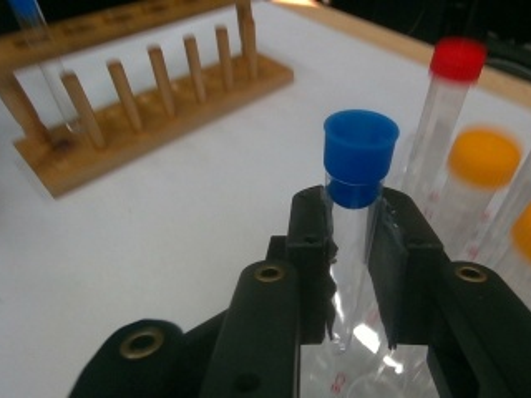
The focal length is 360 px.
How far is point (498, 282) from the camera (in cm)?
6.9
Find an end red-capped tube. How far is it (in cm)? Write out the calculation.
Position in the image: (458, 53)
Edges: (435, 52), (481, 65)
Apparent span = sqrt((481 - 435)**2 + (65 - 52)**2) = 48 px
Physical span ~ 1.9 cm
Depth = focal length * physical span / apparent span = 360 * 1.9 / 48 = 14.2 cm
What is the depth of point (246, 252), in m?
0.229
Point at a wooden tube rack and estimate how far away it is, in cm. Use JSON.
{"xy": [151, 116], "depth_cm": 30.2}
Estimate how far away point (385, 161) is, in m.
0.066
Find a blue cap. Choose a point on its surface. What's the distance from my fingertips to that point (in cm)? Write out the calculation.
Where the fingertips would meet: at (341, 226), depth ~ 11.2 cm
Blue cap: at (360, 130), depth ~ 6.7 cm
Forward = object depth - fingertip depth = 6.7 - 11.2 = -4.5 cm
Right of the fingertips ~ 0.0 cm
Down from the fingertips ~ -2.1 cm
Total distance = sqrt(forward**2 + right**2 + down**2) = sqrt((-4.5)**2 + 0.0**2 + (-2.1)**2) = 5.0 cm
